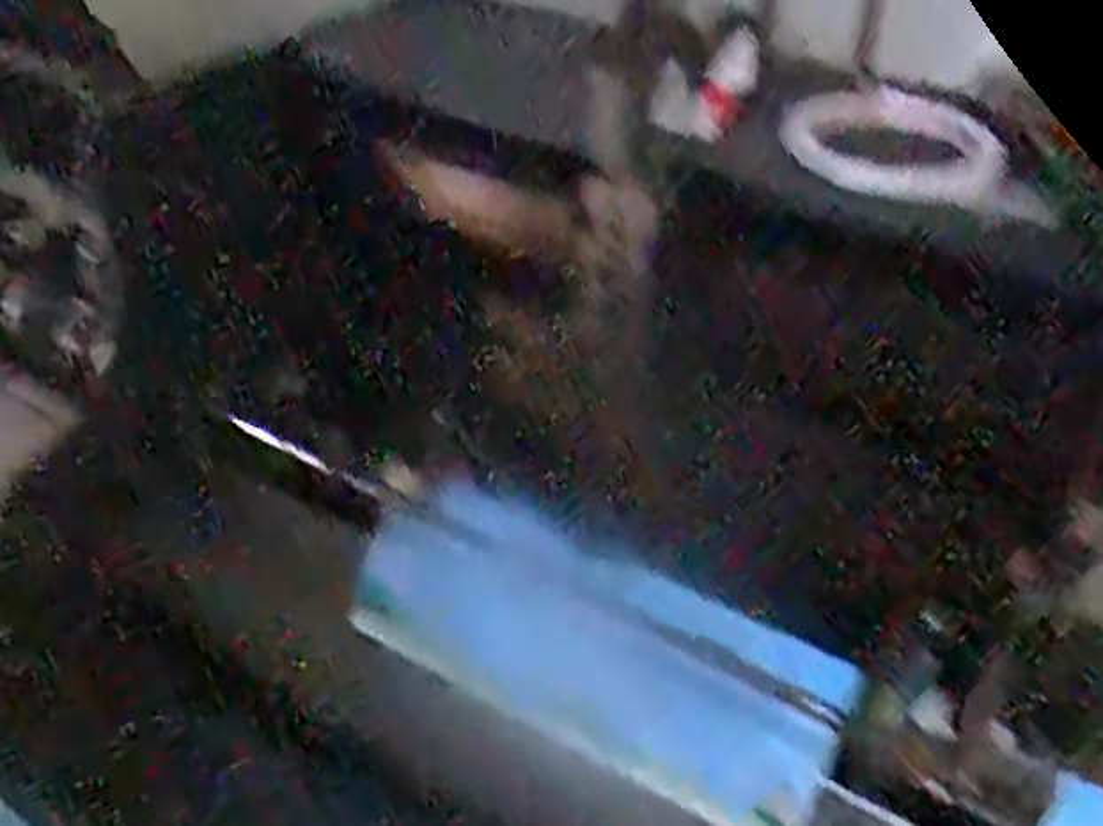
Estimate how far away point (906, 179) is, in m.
0.54
